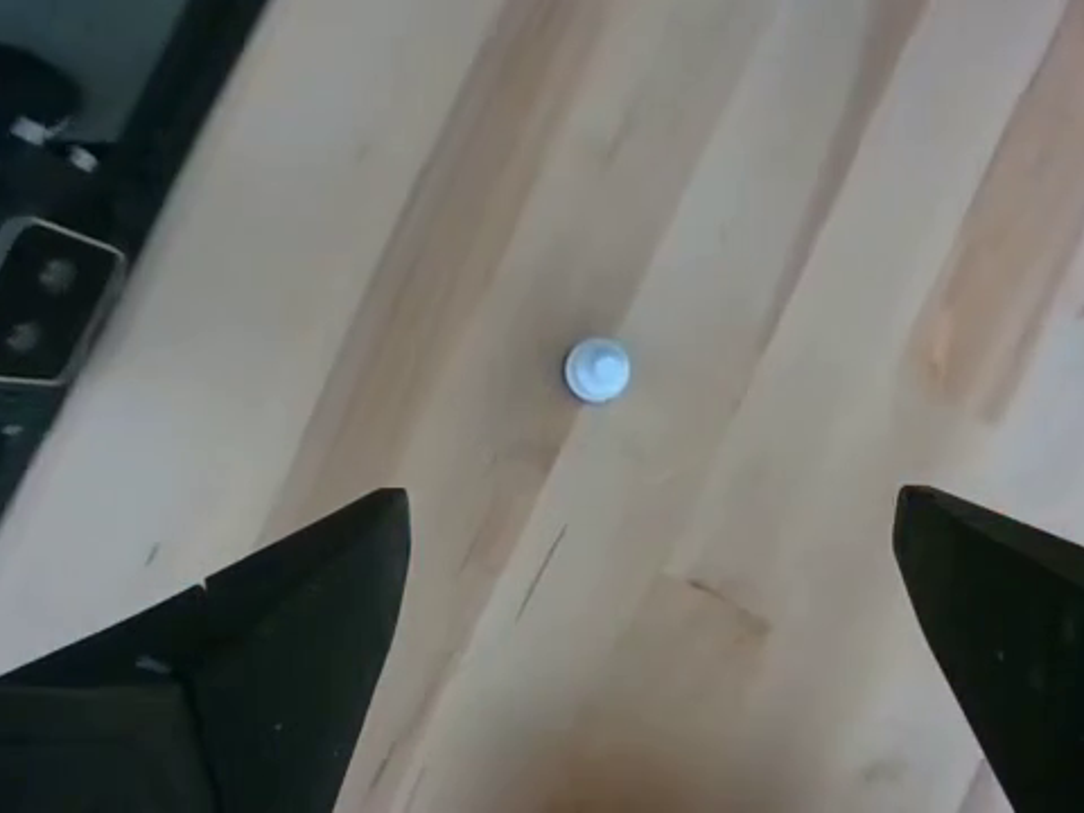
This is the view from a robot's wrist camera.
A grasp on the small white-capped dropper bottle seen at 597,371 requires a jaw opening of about 1.9 cm.
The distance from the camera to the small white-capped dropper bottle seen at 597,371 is 19.2 cm.
